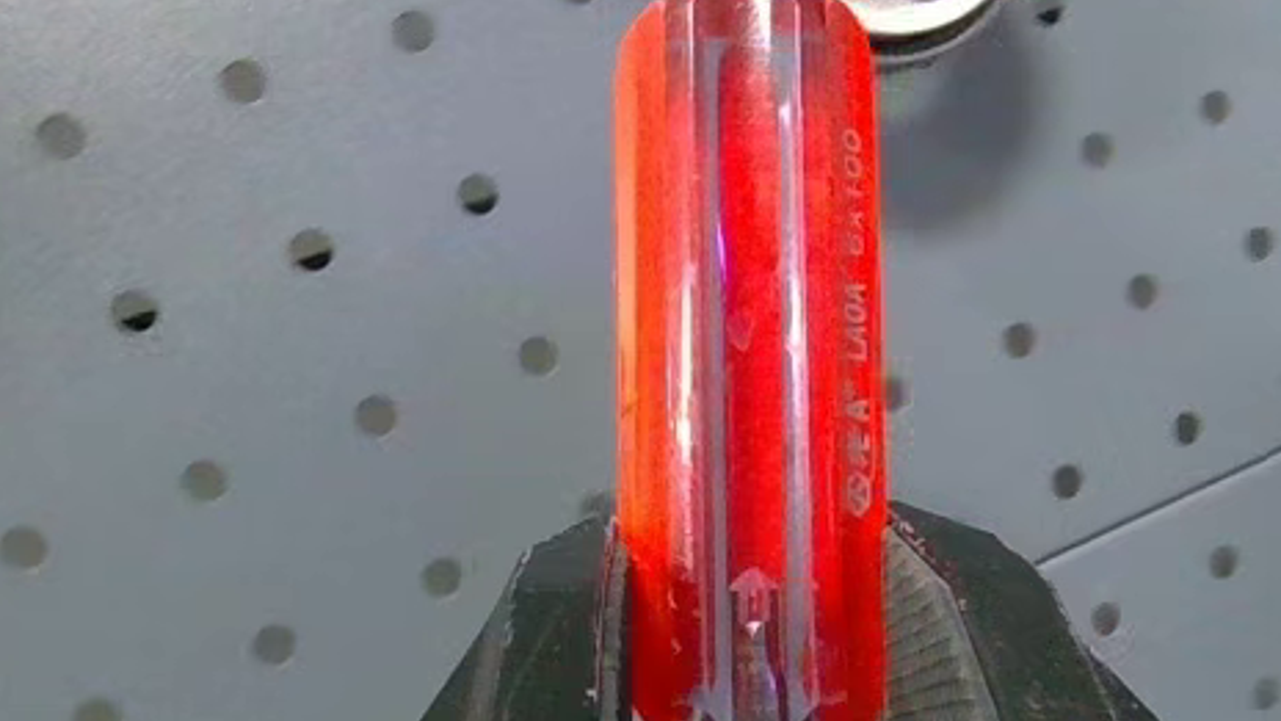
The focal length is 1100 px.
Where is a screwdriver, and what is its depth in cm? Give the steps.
Pixel: (749, 258)
Edge pixels: (625, 545), (882, 539)
Apparent size = √((882 - 625)² + (545 - 539)²) = 257 px
Physical size ≈ 2.2 cm
Depth = focal length × physical size / apparent size = 1100 × 2.2 / 257 = 9.4 cm
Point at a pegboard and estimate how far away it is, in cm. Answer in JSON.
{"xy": [191, 156], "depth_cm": 15.0}
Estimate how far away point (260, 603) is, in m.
0.157
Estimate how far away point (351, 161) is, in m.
0.154
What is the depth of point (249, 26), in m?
0.150
